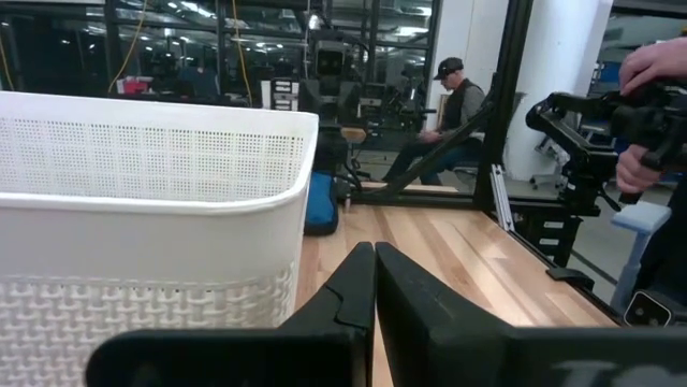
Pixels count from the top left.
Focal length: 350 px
(1) I want to know how far the point at (524, 350) is from the point at (444, 153).
A. 8 inches
B. 30 inches
C. 4 inches
D. 15 inches
Solution: B. 30 inches
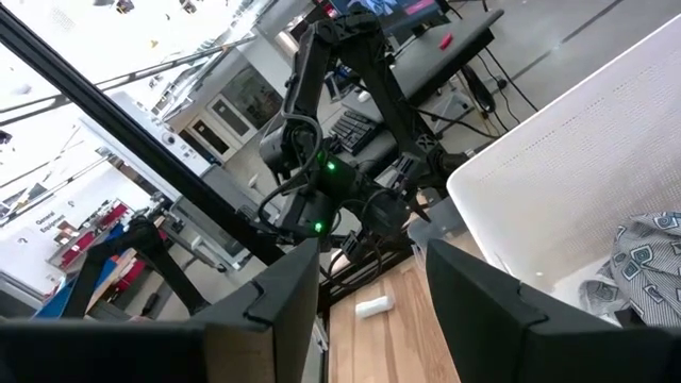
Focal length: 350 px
(2) I want to know how far the point at (261, 76) is from the point at (78, 61).
A. 155 inches
B. 98 inches
Solution: B. 98 inches
